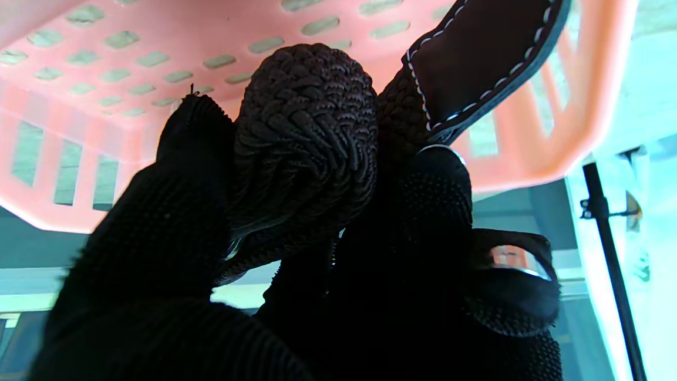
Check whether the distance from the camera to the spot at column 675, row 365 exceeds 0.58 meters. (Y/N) Y
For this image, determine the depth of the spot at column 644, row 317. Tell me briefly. Looks like 1.26 meters.
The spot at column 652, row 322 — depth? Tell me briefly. It's roughly 1.24 meters from the lens.
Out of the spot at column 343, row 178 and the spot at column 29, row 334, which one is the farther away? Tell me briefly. The spot at column 29, row 334 is further.
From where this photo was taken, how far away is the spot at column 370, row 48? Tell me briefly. The camera is 0.17 meters from the spot at column 370, row 48.
